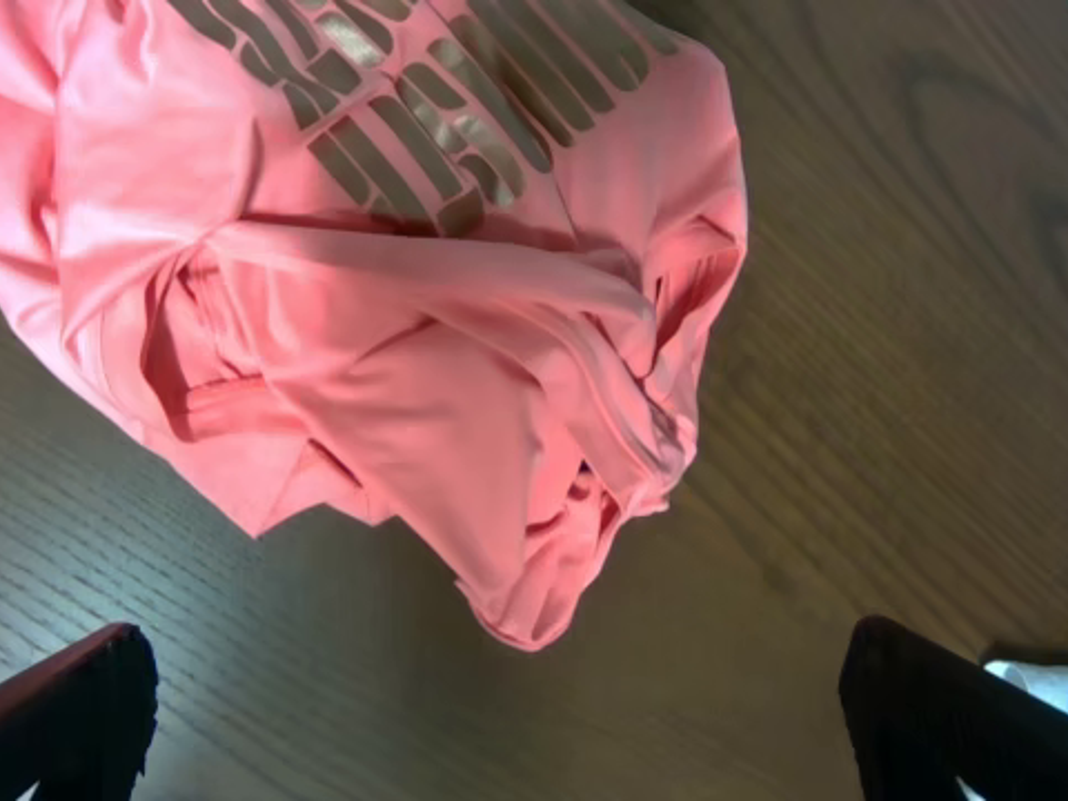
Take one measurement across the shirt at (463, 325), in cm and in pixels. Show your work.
Actual size ≈ 27.1 cm
Opposite edges: (12, 325), (710, 325)
Size in the image = 710 - 12 = 698 px
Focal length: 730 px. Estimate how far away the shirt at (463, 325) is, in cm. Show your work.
Depth = focal length · actual size / size in the image = 730 · 27.1 / 698 = 28.3 cm
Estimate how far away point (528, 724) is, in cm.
31.5
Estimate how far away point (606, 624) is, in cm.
32.3
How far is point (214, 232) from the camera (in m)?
0.234
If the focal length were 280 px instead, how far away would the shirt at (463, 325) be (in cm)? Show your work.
Depth = focal length · actual size / size in the image = 280 · 27.1 / 698 = 10.9 cm
